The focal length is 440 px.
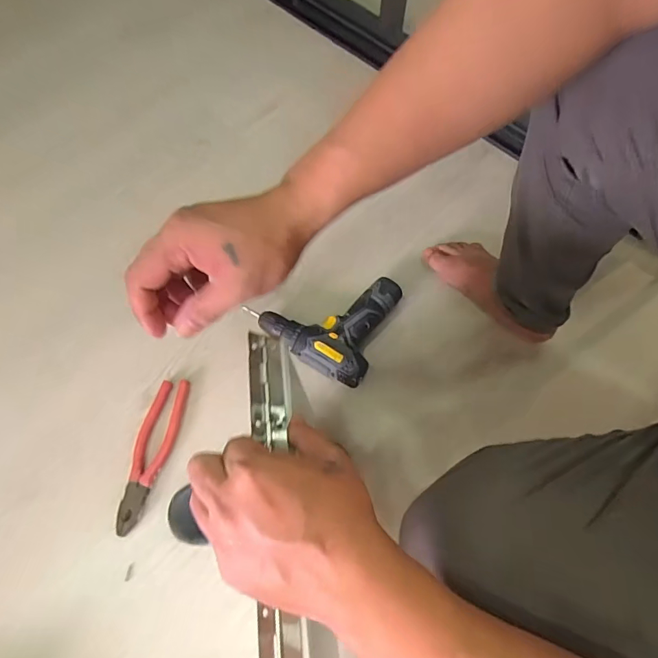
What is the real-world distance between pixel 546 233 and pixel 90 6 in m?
1.652

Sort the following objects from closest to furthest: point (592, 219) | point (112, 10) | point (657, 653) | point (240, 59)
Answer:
point (657, 653) < point (592, 219) < point (240, 59) < point (112, 10)

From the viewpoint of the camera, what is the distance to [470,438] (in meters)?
0.690

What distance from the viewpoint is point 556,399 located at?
70.5 cm

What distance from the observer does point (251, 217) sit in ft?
0.966

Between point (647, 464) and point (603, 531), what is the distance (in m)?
0.060

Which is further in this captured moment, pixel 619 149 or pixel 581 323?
pixel 581 323

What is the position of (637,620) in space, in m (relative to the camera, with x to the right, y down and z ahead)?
(0.180, 0.171, 0.259)

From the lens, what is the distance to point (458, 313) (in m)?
0.764

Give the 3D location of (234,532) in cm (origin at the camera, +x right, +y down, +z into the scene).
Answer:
(-5.5, 11.8, 25.7)

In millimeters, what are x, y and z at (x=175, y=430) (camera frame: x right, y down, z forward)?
(-234, 155, 677)

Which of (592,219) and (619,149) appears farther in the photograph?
(592,219)

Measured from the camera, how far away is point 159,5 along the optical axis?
1261 mm

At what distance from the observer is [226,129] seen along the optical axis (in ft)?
3.718

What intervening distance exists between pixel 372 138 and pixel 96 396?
0.633m

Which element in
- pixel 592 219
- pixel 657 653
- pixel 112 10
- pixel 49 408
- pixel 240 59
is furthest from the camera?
pixel 112 10

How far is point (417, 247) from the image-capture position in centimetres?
85.3

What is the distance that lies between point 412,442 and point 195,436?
337mm

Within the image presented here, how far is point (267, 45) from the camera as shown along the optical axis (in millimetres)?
1059

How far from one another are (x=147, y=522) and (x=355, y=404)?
0.343 m

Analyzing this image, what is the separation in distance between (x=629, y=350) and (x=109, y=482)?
2.786ft

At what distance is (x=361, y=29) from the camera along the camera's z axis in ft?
3.324

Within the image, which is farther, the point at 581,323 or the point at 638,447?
the point at 581,323
